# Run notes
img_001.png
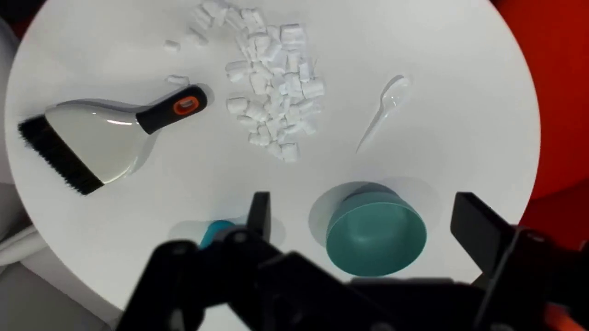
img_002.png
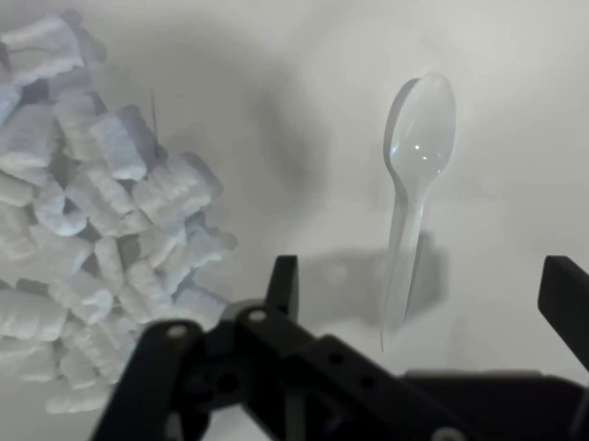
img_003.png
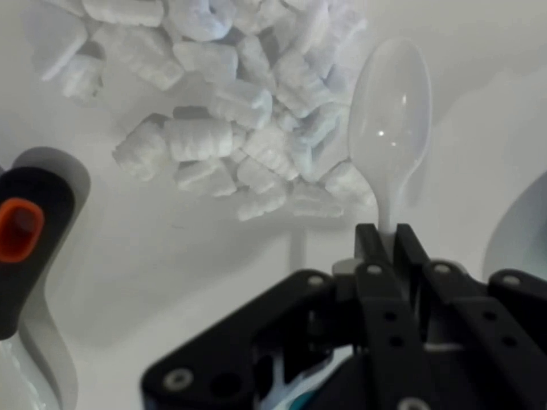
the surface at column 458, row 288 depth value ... 11.2 cm
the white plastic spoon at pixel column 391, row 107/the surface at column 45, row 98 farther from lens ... the surface at column 45, row 98
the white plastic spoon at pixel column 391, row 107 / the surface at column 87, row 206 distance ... 16.8 cm
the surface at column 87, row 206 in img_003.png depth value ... 23.5 cm
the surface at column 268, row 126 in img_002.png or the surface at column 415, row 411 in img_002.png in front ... the surface at column 415, row 411 in img_002.png
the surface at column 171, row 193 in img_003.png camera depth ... 23.5 cm
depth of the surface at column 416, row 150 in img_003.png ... 17.0 cm
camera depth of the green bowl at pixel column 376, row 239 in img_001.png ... 64.2 cm
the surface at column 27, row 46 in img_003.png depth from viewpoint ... 19.2 cm
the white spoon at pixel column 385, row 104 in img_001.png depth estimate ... 50.9 cm
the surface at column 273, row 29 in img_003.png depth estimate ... 18.9 cm
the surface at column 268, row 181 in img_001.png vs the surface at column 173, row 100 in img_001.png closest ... the surface at column 173, row 100 in img_001.png
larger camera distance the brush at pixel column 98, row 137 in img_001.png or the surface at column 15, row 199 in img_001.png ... the surface at column 15, row 199 in img_001.png
